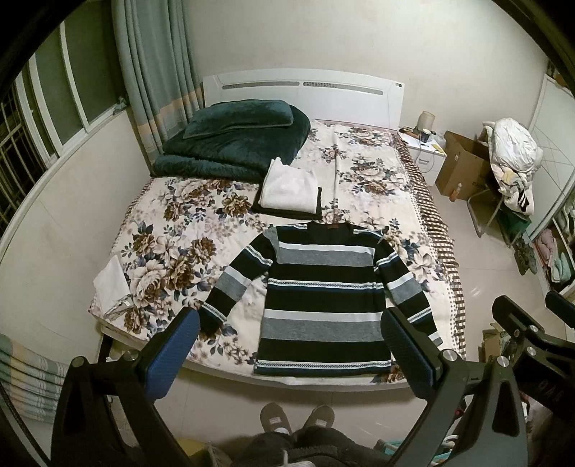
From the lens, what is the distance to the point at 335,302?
71.6 cm

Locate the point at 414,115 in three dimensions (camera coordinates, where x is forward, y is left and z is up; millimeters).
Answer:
(1520, -1155, 1171)

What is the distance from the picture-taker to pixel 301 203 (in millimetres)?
937

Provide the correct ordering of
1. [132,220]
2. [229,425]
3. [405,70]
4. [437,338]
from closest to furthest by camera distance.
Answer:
[437,338]
[229,425]
[132,220]
[405,70]

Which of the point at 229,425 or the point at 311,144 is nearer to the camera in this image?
the point at 229,425

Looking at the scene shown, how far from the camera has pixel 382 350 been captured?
0.618 m

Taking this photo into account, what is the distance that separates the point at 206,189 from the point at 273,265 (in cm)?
57.9

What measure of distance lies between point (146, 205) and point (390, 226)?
4.048ft

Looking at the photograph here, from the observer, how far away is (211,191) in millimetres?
1059

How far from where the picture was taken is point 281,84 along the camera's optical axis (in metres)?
1.484

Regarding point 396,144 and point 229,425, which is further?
point 396,144

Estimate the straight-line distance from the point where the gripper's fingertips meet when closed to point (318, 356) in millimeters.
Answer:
605

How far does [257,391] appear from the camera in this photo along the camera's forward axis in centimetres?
88.4

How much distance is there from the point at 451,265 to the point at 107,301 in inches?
58.99

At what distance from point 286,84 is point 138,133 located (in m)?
1.221

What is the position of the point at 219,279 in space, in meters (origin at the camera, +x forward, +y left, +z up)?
(0.760, 0.248, -0.131)

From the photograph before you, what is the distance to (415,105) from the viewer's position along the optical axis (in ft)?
4.738

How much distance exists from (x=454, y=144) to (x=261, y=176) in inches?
71.12

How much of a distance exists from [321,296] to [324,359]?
0.215 meters

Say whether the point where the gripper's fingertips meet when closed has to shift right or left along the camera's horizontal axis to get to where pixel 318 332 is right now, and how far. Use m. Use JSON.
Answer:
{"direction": "right", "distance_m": 0.098}

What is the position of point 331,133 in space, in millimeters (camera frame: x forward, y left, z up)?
(1458, -323, 804)

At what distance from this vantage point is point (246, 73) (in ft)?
4.705

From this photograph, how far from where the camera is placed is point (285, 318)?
0.698 meters

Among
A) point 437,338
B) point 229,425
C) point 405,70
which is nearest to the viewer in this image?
point 437,338

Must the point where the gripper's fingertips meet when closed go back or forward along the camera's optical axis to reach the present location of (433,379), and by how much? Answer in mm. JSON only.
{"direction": "back", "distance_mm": 72}

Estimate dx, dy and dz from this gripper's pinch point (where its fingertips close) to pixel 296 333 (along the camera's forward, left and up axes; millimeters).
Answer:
(543, -28, -260)

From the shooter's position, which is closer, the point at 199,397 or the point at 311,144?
the point at 199,397
